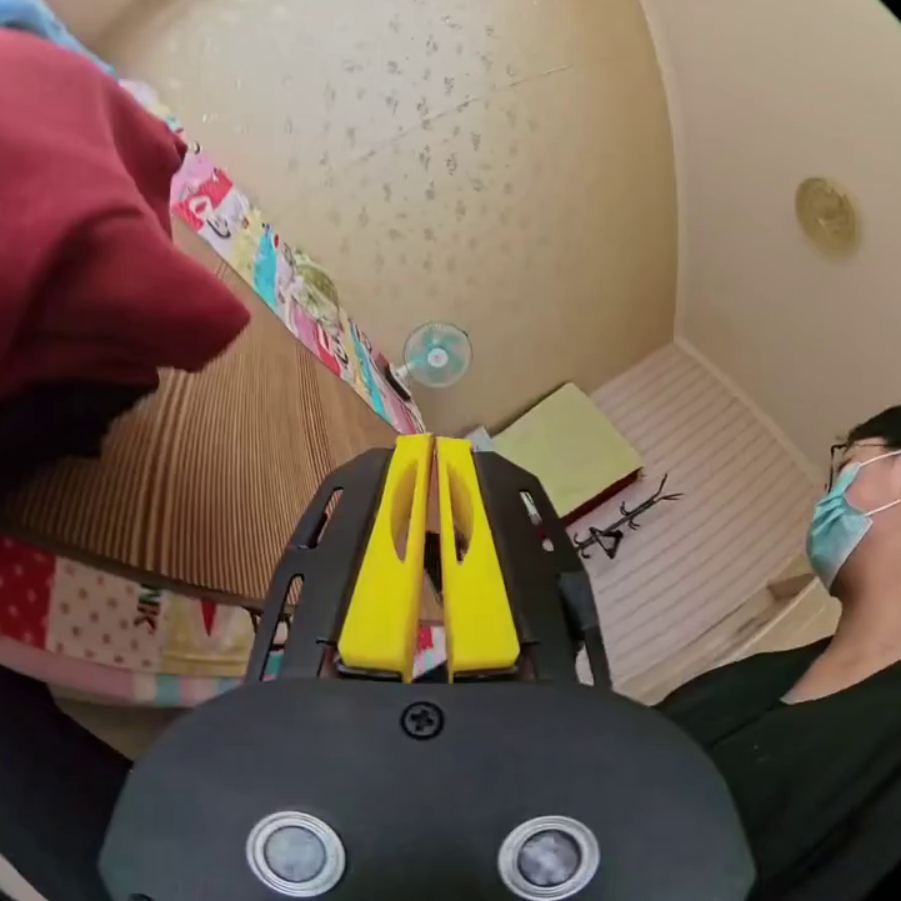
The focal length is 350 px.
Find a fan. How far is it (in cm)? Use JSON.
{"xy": [435, 353], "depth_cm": 216.6}
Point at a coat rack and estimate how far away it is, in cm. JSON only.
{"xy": [610, 535], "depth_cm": 284.6}
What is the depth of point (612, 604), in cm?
266.9
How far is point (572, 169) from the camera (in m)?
1.800
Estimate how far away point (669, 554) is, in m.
2.639
